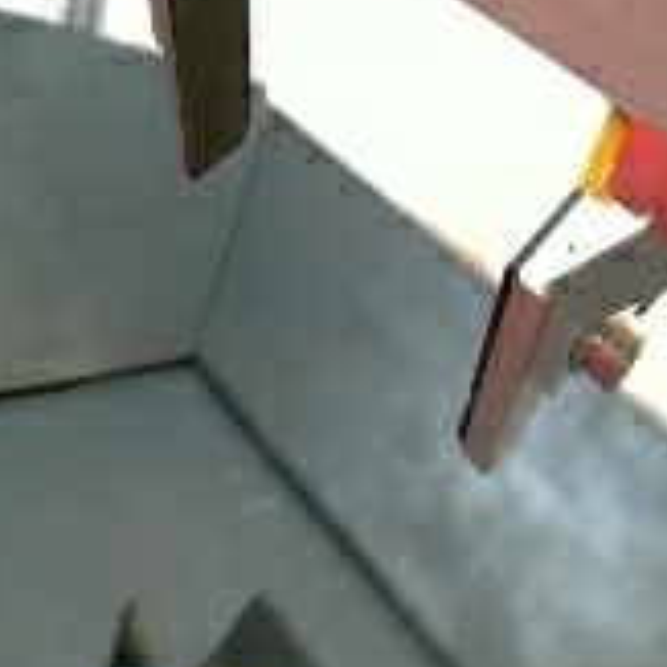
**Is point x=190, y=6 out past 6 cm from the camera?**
yes

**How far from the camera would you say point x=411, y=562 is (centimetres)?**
45.4 cm

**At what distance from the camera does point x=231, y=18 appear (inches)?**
5.7 in

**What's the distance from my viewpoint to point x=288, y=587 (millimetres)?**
422 mm

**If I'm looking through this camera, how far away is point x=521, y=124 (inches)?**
24.6 in

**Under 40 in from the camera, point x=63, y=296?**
yes

